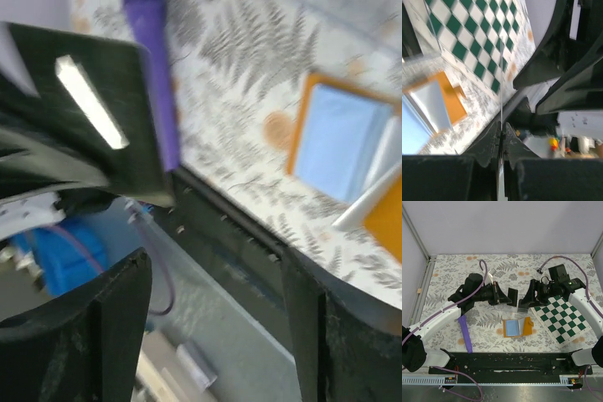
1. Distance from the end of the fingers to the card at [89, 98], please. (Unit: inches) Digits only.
3.1
